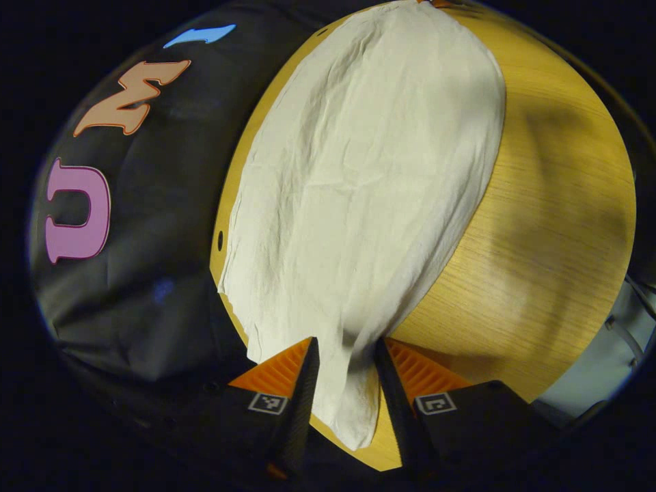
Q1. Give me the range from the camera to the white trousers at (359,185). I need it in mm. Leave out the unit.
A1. 154

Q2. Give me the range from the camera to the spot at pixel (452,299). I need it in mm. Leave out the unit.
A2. 102

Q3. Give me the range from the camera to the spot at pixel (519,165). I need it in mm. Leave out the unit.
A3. 73

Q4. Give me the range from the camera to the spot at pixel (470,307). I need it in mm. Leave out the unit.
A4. 94

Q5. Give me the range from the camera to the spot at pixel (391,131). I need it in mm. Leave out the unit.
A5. 133

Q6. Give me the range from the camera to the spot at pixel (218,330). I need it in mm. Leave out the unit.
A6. 600

